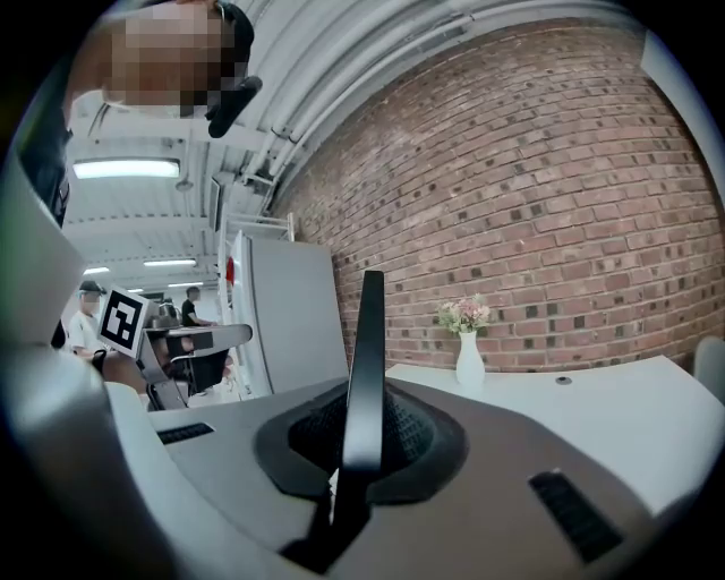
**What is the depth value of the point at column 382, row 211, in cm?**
approx. 92.3 cm

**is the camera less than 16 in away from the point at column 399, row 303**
no

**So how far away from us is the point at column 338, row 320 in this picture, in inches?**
approx. 43.8 in

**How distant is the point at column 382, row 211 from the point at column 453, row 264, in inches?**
approx. 19.7 in

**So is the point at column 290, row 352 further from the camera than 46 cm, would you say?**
yes

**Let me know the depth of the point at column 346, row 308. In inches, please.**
approx. 46.6 in

